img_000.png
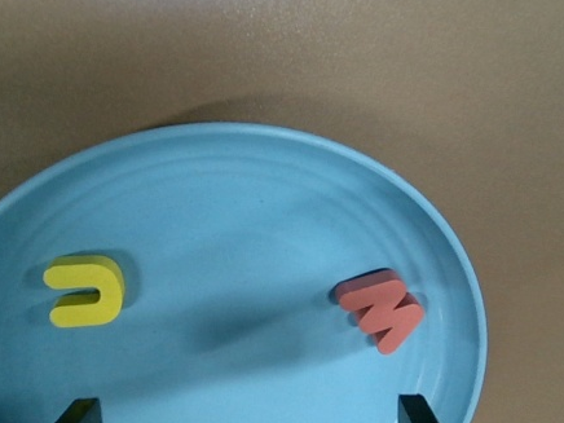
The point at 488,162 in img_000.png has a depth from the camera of nineteen centimetres.
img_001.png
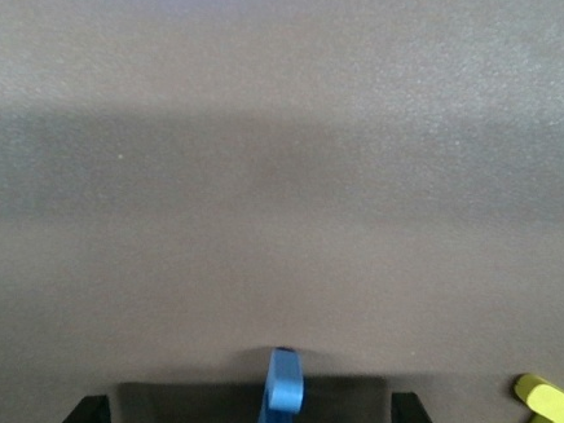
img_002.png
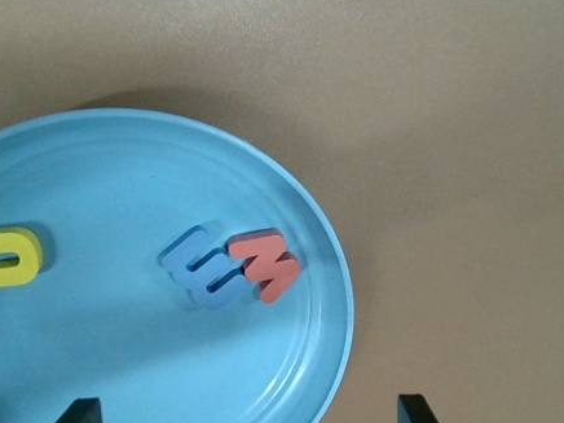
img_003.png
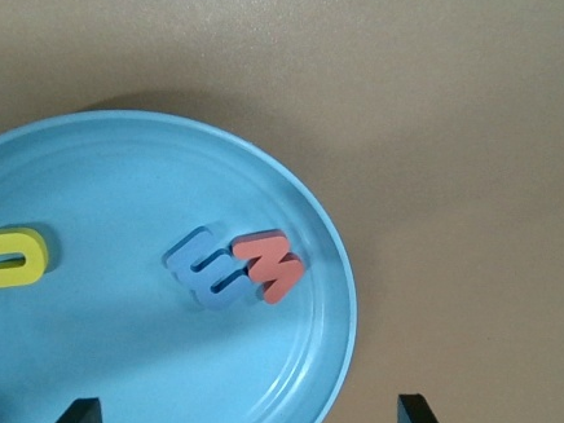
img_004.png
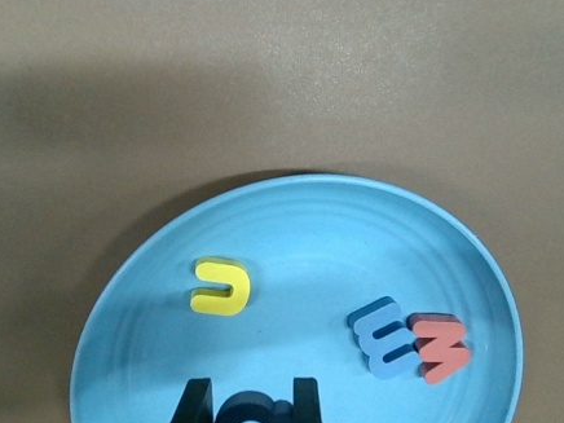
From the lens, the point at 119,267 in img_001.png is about fifteen centimetres away.
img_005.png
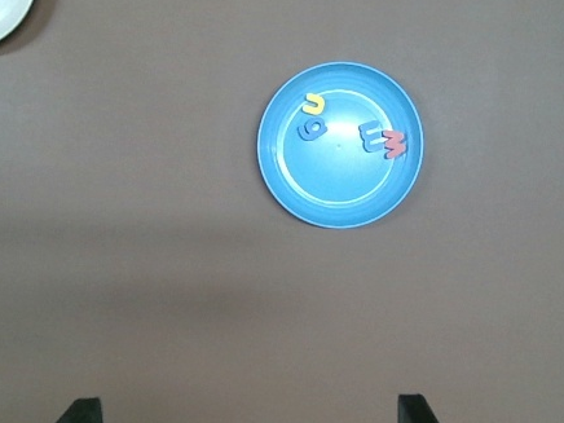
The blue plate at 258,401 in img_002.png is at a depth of twenty-five centimetres.
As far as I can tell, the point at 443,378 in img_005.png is sixty-five centimetres from the camera.
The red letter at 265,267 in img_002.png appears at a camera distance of twenty-three centimetres.
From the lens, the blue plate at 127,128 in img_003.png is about nineteen centimetres away.
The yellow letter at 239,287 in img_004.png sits twenty-one centimetres from the camera.
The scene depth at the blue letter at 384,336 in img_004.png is twenty-three centimetres.
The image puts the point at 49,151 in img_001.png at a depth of fourteen centimetres.
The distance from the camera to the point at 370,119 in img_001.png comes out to fourteen centimetres.
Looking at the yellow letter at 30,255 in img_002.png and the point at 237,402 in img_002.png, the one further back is the point at 237,402 in img_002.png.
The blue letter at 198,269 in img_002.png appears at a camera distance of twenty-two centimetres.
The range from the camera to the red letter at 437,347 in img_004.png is twenty-three centimetres.
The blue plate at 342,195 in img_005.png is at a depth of sixty-two centimetres.
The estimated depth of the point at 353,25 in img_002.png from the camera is twenty-two centimetres.
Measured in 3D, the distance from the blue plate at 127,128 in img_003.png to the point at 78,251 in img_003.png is six centimetres.
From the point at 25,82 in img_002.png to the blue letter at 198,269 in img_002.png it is ten centimetres.
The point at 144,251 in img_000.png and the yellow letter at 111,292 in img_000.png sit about two centimetres from each other.
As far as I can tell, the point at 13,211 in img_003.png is twenty centimetres from the camera.
